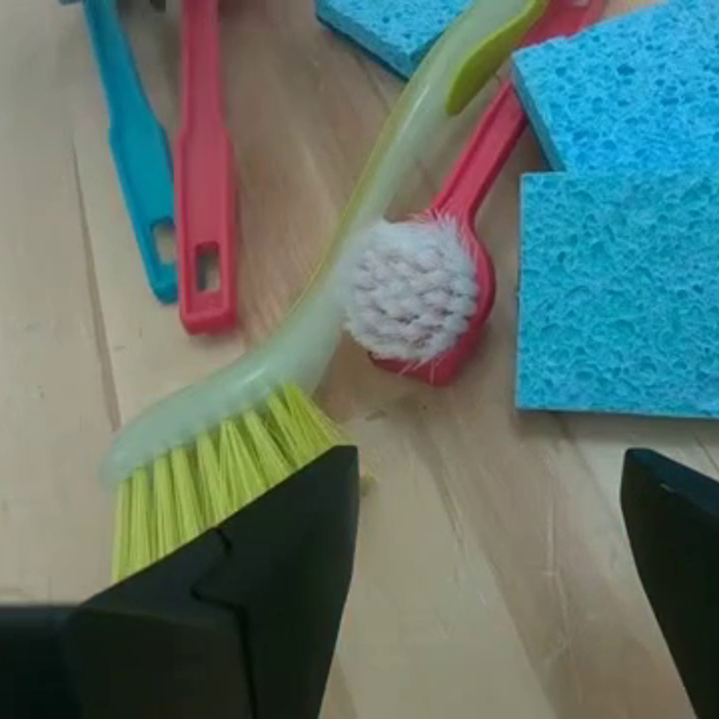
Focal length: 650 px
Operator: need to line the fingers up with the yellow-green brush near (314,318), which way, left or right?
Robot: To line up with the yellow-green brush near (314,318), the gripper must shift left.
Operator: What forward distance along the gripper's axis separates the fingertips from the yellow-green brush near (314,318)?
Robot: In the pointing direction, the distance still to close between the jaws and the yellow-green brush near (314,318) is 2.9 in.
